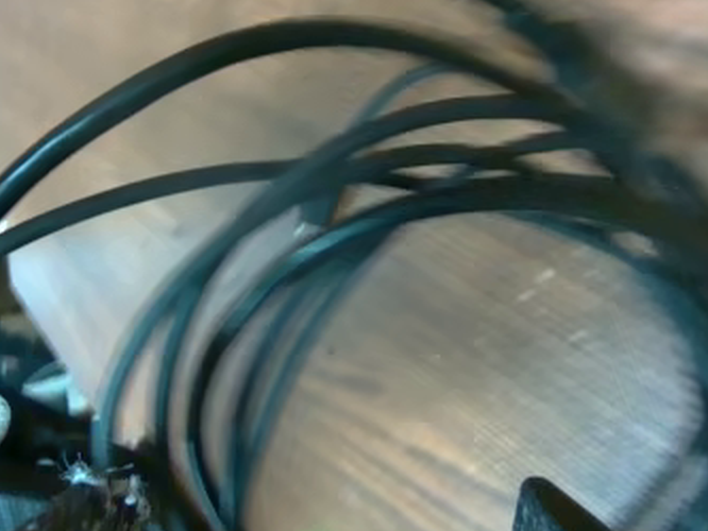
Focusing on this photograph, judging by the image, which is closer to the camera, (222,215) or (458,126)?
(458,126)

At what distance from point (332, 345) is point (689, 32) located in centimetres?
18.8

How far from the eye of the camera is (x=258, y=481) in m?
0.384

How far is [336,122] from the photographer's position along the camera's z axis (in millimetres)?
272

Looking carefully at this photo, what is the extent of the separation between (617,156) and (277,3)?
0.170 meters

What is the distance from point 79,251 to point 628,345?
489 millimetres

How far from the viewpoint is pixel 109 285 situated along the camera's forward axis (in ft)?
1.730

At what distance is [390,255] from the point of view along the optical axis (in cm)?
26.2

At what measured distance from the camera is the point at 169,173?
0.402 metres

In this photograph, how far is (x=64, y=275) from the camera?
620 mm

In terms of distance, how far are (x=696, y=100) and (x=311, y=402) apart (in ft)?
0.711

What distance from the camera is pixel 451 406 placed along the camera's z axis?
251mm

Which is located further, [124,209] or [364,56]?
[124,209]

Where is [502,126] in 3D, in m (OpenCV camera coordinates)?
(0.045, -0.042, 0.210)

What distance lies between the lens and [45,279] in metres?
0.678

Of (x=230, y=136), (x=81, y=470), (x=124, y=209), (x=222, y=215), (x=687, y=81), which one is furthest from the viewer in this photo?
(x=124, y=209)

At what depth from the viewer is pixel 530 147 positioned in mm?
201

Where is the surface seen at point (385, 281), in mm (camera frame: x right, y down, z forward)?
(12, 6, 267)

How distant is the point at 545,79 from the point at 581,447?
10.9cm

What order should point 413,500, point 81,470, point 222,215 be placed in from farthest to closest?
point 222,215
point 413,500
point 81,470

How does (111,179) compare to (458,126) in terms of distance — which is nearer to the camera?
(458,126)

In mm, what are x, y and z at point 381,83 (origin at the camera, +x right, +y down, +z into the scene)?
(10, -65, 248)

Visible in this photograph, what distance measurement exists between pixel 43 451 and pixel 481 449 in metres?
0.164
